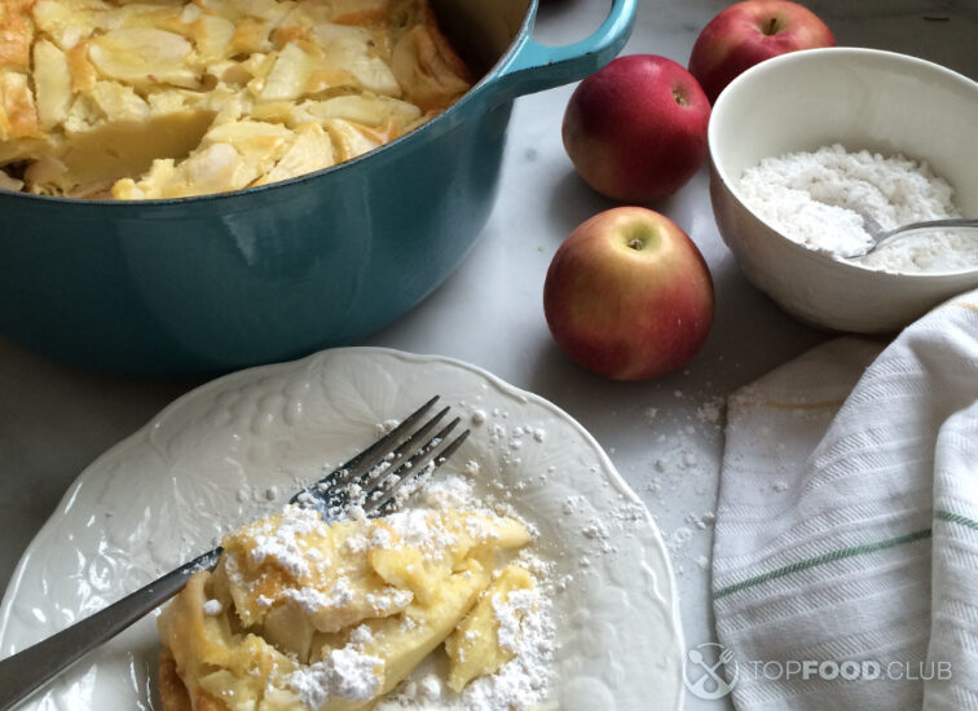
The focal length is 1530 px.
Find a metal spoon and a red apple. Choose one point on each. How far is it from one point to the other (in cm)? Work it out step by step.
Metal spoon: pixel (902, 229), depth: about 62.9 cm
Red apple: pixel (629, 295), depth: about 61.6 cm
Gap in the image plane: about 11.6 cm
Depth gap = 62.9 - 61.6 = 1.3 cm
Total distance = sqrt(gap in the image plane^2 + depth gap^2) = sqrt(11.6^2 + 1.3^2) = 11.7 cm
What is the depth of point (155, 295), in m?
0.565
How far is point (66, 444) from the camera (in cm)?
62.2
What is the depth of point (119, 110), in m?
0.621
